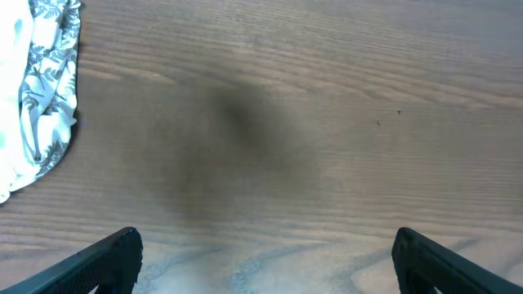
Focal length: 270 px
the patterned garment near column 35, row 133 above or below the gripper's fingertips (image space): above
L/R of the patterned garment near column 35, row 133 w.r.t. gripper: left
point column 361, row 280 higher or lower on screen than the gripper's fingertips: lower
